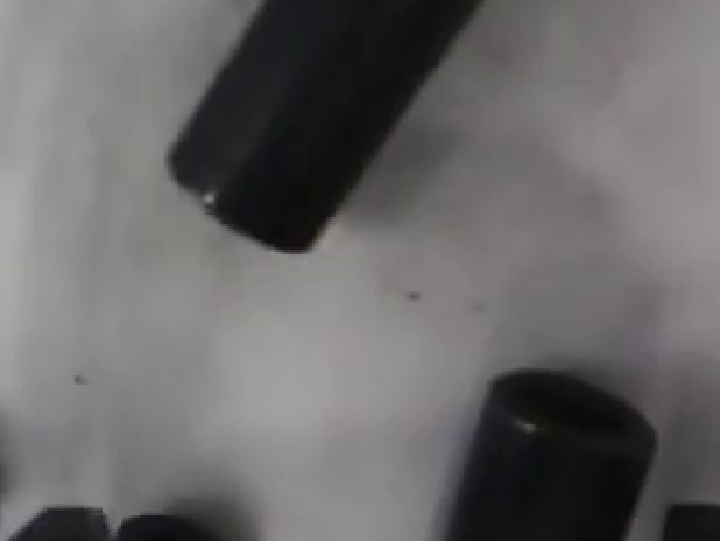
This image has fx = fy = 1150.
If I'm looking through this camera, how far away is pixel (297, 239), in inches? Its depth is about 4.5 inches.
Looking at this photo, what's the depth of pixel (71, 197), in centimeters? The depth is 13.2 centimeters.
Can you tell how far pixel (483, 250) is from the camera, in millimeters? That's 125 millimeters.
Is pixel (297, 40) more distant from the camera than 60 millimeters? yep
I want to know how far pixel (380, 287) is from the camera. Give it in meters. Around 0.128 meters.
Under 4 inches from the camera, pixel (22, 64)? nope
